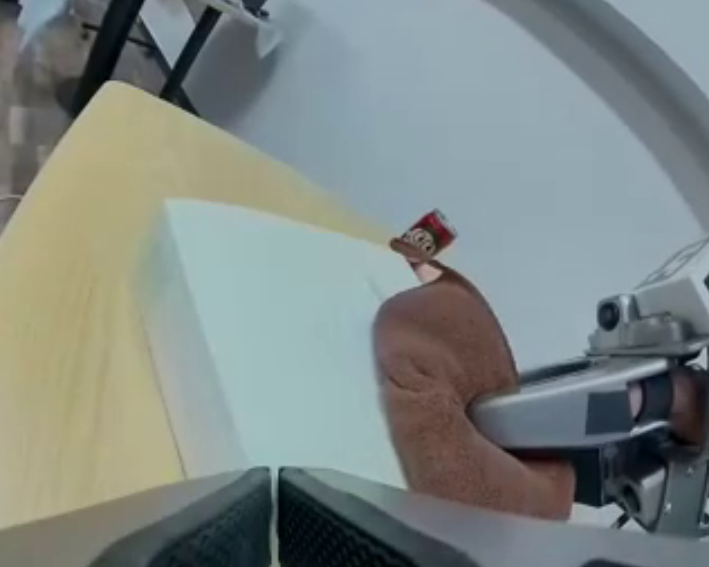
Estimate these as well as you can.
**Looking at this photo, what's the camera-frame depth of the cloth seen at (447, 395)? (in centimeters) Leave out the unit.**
16

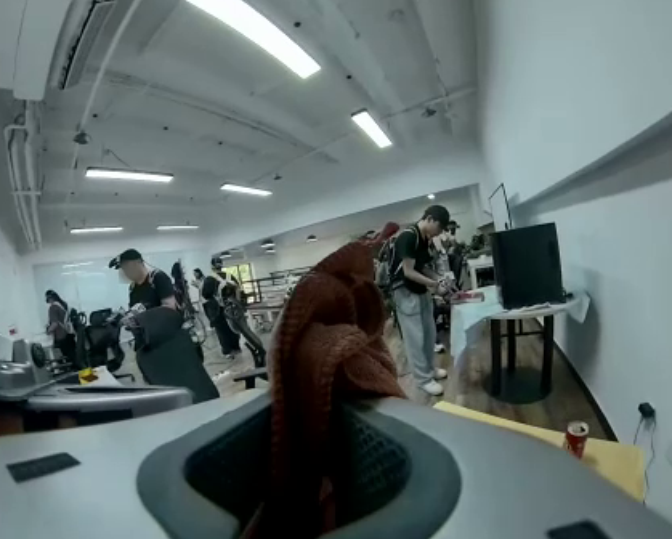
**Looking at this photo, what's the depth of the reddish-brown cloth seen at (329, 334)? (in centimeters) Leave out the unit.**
9

